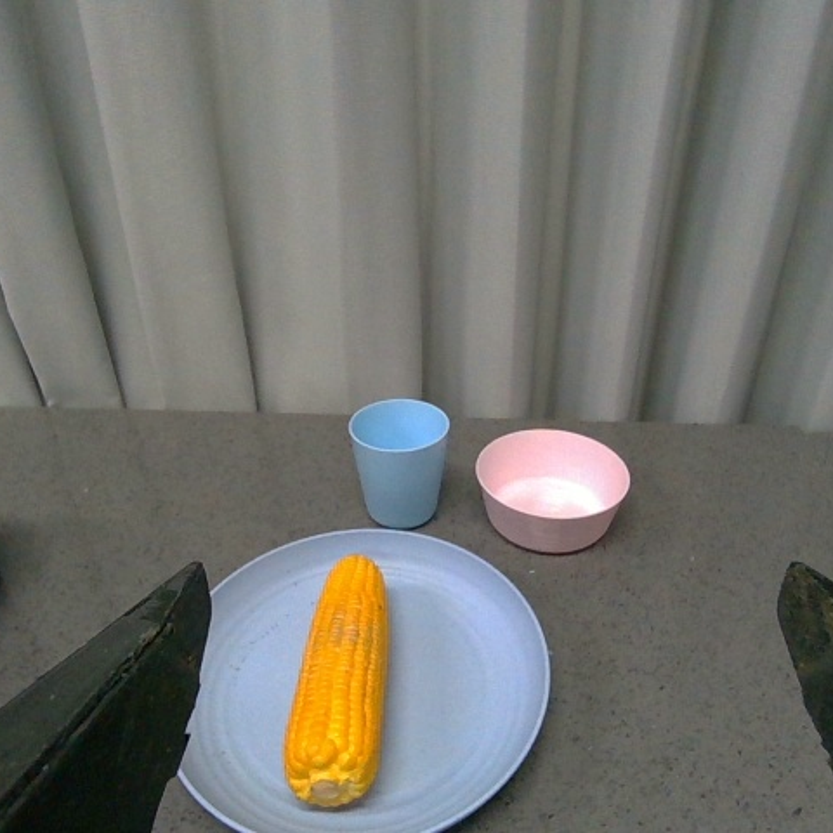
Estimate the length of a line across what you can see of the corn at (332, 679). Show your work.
Actual size ≈ 4.6 cm
Edge pixels: (298, 677), (383, 683)
Apparent size = √((383 - 298)² + (683 - 677)²) = 85 px
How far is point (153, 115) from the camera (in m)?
0.561
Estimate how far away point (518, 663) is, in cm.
41.9
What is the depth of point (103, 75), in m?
0.541
